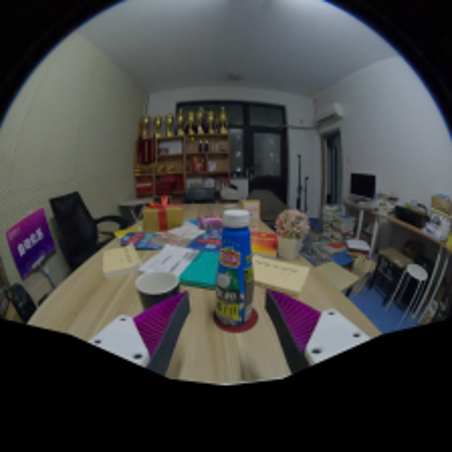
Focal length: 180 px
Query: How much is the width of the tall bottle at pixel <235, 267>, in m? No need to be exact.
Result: 0.05 m
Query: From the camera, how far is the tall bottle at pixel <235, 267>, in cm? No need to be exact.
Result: 27 cm
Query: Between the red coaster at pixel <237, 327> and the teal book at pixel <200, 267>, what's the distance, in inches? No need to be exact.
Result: 10 in
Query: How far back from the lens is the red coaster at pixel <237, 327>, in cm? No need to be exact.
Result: 29 cm
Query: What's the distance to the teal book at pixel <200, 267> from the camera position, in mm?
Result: 503 mm
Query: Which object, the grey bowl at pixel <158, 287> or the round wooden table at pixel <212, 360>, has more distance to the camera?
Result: The grey bowl
